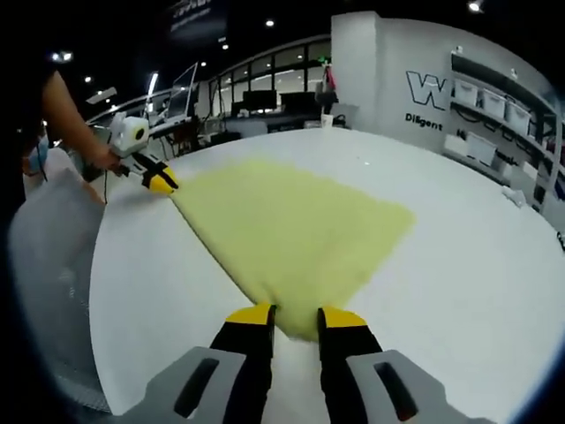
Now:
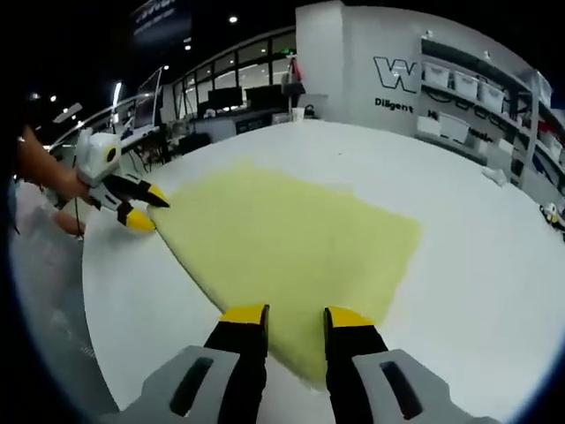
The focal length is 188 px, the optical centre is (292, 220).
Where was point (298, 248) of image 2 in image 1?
[295, 226]
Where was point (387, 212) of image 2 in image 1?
[390, 208]
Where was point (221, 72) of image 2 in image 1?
[257, 75]
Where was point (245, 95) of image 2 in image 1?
[280, 100]
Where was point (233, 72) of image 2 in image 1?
[270, 76]
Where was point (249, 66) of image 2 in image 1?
[285, 71]
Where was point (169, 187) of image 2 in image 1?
[193, 170]
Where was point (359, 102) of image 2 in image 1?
[390, 116]
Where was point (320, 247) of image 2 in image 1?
[316, 227]
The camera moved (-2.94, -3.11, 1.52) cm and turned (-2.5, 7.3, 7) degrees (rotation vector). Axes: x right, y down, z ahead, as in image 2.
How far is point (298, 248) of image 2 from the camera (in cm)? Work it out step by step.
In image 1: (295, 226)
Lens distortion: small
With the camera's turn undone = (295, 226) rotated by (2.5, -7.3, -7) degrees = (271, 219)
Disparity in y = 219 − 248 = -29 px
Pixels from centre = 219 − 220 = -1 px
Depth = (focal length × move down − pixels from centre × move ahead) / disparity = (188 × (-3.11) − (-1) × 1.52) / (-29) = (-584.68 − (-1.52)) / (-29) = -583.16 / (-29) = 20.1 cm
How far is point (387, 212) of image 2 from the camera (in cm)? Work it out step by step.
In image 1: (390, 208)
Lens distortion: too large to triangulate
Depth by eye ≈ 24.1 cm
